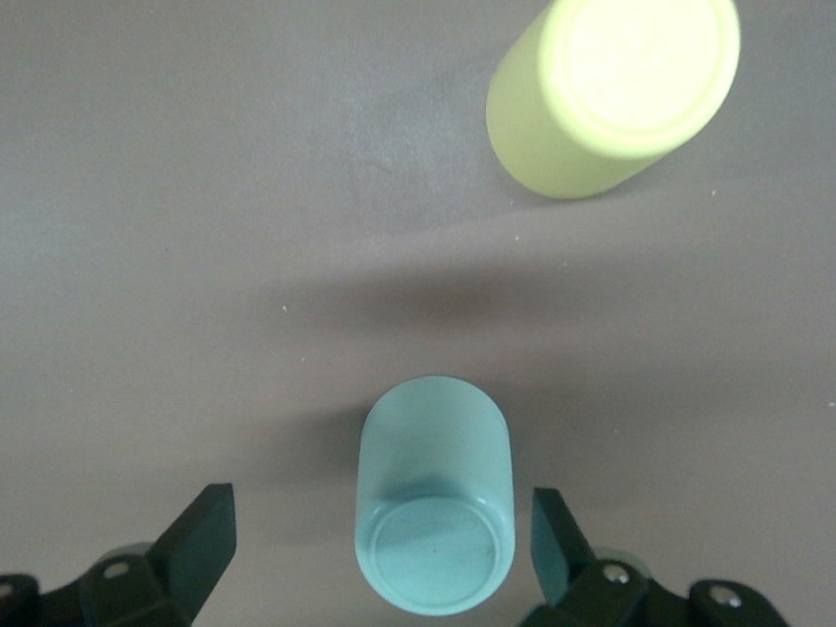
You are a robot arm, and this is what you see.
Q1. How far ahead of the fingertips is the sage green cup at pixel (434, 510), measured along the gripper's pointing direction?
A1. ~0.2 in.

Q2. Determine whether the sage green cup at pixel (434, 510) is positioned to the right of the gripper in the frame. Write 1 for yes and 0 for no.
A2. 1

